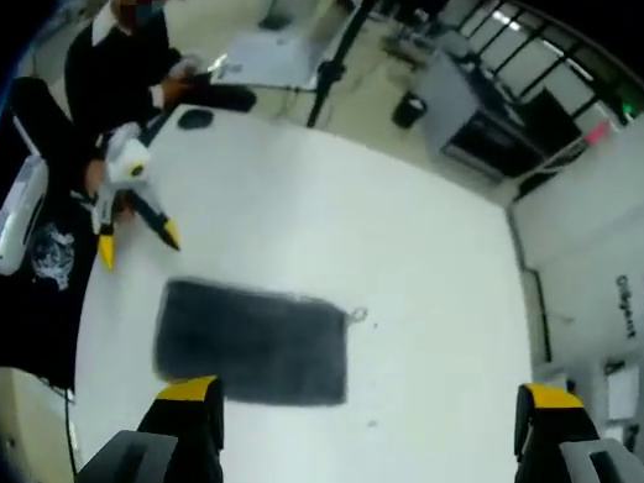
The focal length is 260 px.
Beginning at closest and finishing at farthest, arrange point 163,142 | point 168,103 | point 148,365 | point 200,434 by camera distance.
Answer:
point 200,434, point 148,365, point 163,142, point 168,103

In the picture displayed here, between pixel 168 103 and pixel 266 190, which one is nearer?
pixel 266 190

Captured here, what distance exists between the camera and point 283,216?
55.7 centimetres

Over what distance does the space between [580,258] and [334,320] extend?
2582mm

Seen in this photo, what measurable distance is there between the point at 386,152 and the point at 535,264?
192.9 cm

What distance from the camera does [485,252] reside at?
2.373 feet

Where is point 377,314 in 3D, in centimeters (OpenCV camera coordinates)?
(11.4, 15.2, 52.0)

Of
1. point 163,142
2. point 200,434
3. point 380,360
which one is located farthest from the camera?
point 163,142

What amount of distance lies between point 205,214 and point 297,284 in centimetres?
24.2

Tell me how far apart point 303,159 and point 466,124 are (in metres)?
1.897

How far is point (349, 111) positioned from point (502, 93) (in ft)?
5.494

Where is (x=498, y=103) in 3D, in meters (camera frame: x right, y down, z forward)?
(1.596, -1.391, 1.816)

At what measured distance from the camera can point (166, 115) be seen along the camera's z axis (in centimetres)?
67.6

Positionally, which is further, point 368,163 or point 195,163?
point 368,163

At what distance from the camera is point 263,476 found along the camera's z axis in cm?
31.2

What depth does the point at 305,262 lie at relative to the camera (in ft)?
1.726

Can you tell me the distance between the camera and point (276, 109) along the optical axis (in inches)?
72.56

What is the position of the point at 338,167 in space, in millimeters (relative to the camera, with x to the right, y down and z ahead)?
(38, -196, 670)

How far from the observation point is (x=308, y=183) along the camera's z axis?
617 mm

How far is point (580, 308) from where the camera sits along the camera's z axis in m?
1.453

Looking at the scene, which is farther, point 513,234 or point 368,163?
point 513,234

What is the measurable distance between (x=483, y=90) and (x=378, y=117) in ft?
3.580

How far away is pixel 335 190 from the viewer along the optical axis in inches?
24.81
